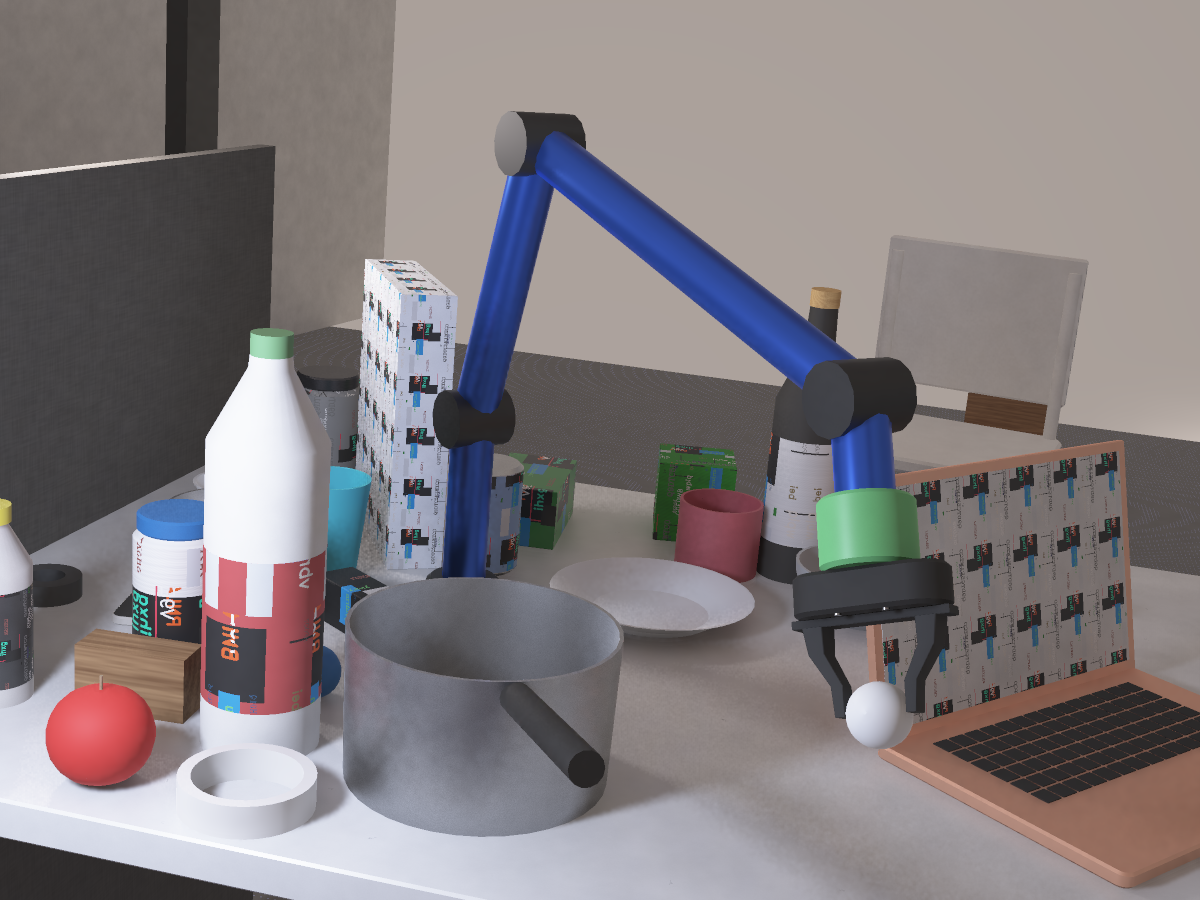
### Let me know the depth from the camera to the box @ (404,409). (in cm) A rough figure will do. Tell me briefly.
153 centimetres from the camera.

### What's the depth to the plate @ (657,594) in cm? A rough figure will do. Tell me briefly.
155 centimetres from the camera.

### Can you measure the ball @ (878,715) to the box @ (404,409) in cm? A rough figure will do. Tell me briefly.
Roughly 68 centimetres.

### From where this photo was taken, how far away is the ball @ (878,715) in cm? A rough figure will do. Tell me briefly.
99 centimetres or so.

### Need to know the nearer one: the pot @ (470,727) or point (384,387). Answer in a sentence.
The pot @ (470,727) is closer.

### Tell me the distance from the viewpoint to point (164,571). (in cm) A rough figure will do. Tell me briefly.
About 121 centimetres.

